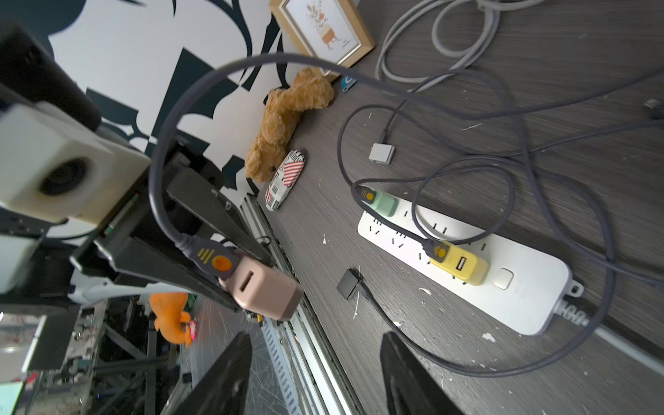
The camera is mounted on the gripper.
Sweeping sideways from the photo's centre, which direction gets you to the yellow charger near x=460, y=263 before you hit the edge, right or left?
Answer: Right.
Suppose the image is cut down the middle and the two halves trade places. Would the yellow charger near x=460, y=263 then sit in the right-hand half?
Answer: No.
